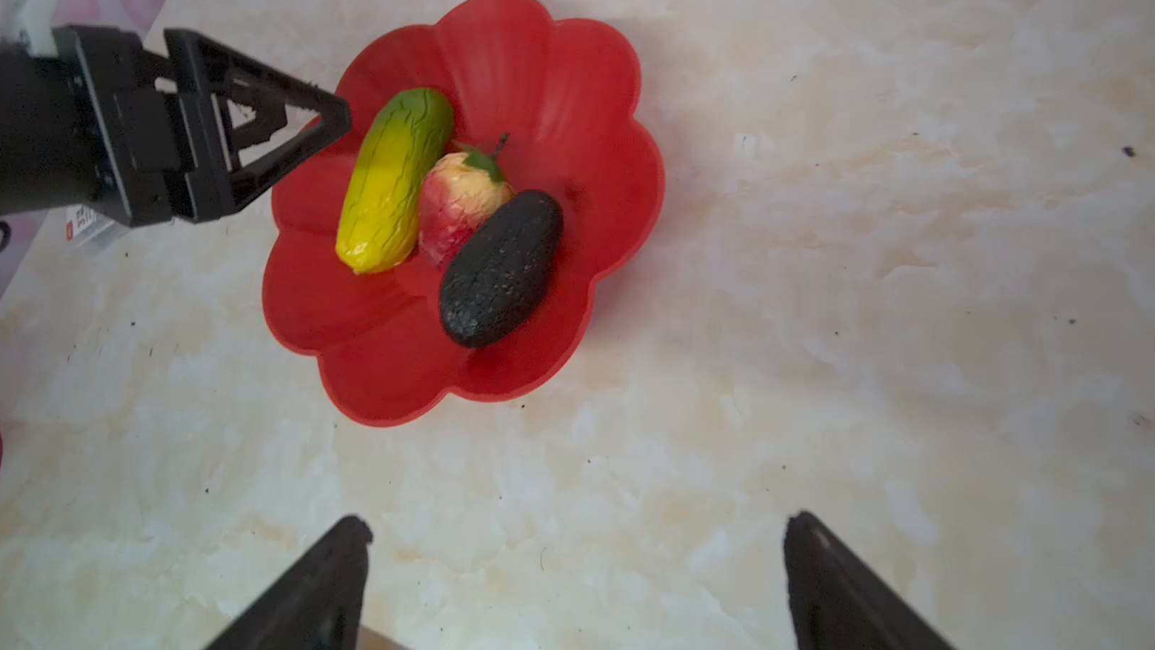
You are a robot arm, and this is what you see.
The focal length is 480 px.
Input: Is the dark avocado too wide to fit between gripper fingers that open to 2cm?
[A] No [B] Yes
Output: [B]
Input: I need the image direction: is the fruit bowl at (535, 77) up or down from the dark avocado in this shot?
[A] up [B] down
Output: [A]
